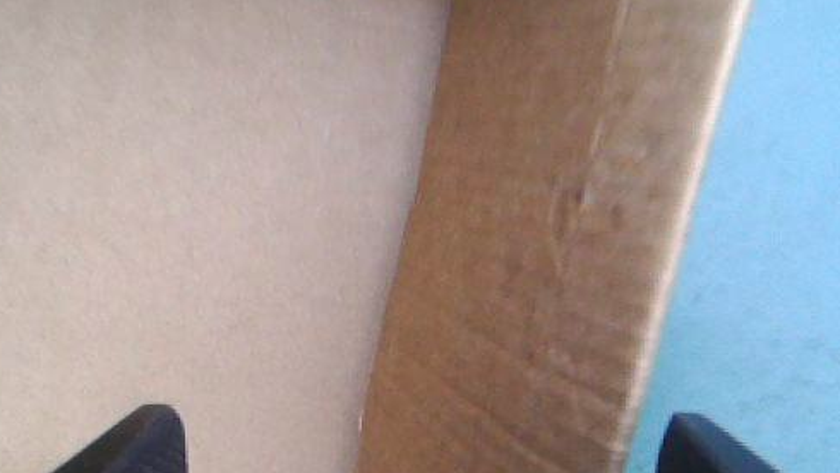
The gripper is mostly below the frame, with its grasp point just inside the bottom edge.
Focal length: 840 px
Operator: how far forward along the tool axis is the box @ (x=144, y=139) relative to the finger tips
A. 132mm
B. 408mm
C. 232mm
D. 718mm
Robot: A.
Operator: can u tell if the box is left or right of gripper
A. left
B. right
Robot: A.
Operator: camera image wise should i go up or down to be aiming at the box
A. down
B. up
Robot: B.
